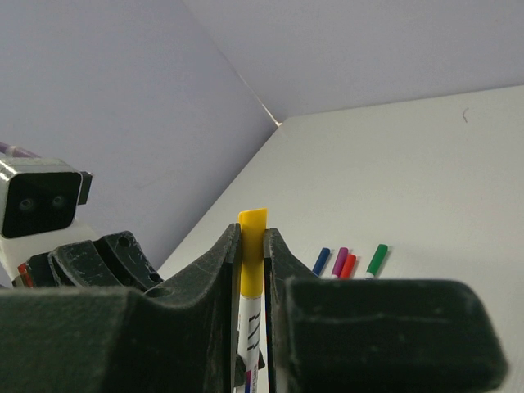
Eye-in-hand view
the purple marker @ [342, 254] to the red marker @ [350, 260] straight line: 1.8 centimetres
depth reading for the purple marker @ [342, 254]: 42.7 centimetres
